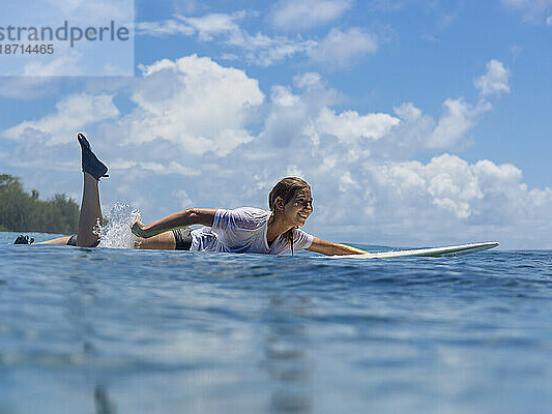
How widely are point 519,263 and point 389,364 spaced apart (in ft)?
17.9

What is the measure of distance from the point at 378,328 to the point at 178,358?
1.02 meters

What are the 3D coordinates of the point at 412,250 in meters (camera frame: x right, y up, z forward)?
(1.83, -0.59, 6.92)

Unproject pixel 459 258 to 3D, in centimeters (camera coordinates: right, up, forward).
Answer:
(247, -69, 696)

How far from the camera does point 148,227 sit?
5.68m

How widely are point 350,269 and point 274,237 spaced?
1.65 m

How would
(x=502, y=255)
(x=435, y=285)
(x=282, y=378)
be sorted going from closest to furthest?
1. (x=282, y=378)
2. (x=435, y=285)
3. (x=502, y=255)

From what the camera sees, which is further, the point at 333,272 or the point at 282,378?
the point at 333,272

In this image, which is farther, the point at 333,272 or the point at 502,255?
the point at 502,255

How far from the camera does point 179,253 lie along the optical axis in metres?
5.74

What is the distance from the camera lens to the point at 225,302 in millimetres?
3020

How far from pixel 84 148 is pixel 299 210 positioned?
9.14 feet

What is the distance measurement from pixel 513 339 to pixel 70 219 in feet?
90.3

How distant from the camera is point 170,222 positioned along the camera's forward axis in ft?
18.0

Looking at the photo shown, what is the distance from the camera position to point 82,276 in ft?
12.4

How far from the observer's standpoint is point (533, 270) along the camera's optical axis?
5503 mm

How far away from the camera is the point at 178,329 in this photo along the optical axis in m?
2.32

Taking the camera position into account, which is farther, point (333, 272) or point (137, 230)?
point (137, 230)

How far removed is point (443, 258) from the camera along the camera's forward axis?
674 centimetres

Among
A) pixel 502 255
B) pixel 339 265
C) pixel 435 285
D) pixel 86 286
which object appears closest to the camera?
pixel 86 286

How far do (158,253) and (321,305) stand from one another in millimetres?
3050

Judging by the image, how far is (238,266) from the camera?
4627 mm

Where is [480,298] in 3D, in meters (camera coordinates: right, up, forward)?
(1.36, -0.61, 3.43)
